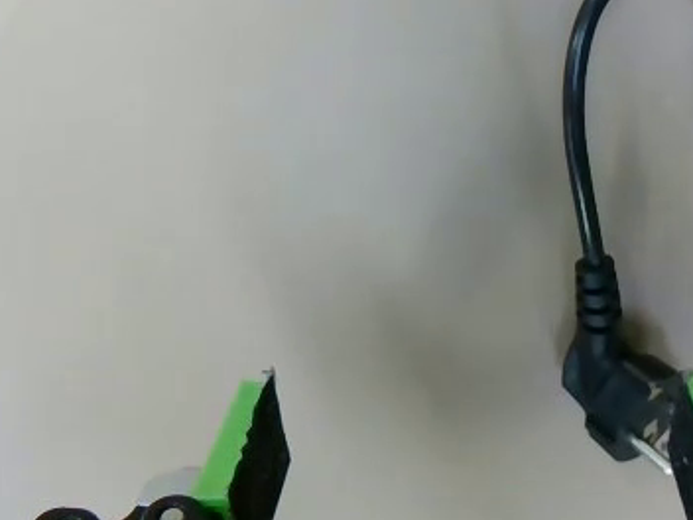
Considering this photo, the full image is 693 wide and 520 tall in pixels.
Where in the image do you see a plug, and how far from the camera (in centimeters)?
[617, 402], 21.2 centimeters

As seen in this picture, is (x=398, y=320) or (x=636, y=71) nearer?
(x=636, y=71)

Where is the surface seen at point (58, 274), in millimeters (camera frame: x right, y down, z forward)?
(-121, 8, 283)

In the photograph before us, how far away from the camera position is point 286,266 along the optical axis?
0.260 meters

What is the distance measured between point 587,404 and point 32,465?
24.7cm

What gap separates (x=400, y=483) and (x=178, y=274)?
11.6 centimetres

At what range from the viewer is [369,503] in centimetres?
27.1

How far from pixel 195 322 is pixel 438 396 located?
3.77 inches

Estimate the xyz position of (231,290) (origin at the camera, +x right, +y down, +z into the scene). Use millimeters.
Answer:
(-43, 12, 266)

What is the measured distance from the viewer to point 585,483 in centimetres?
25.1

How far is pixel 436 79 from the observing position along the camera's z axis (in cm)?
23.6

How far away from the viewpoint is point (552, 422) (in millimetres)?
249

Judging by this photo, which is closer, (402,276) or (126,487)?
(402,276)

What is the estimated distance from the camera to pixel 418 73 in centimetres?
23.7

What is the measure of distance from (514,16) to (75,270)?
0.197 m

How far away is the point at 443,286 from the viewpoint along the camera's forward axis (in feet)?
0.815

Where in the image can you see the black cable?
[575,113]

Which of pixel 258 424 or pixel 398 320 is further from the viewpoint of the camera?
pixel 398 320

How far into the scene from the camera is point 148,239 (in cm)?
27.0
